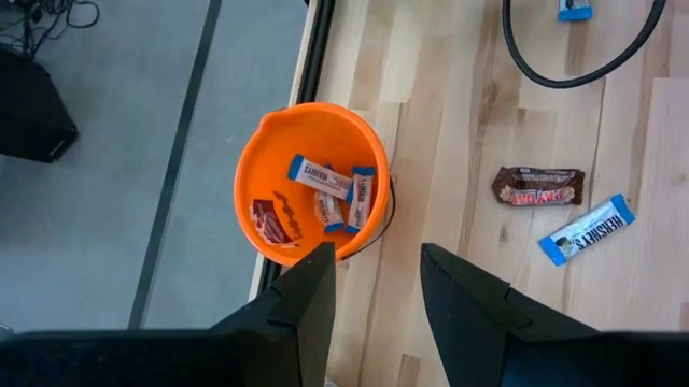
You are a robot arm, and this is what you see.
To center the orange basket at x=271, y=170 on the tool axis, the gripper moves 10 cm left and 6 cm down.
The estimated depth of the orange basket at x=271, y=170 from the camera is 41 cm.
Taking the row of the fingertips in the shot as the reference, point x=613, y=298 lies below it.
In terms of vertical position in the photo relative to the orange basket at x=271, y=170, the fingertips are further down.
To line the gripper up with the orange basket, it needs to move 10 cm left.
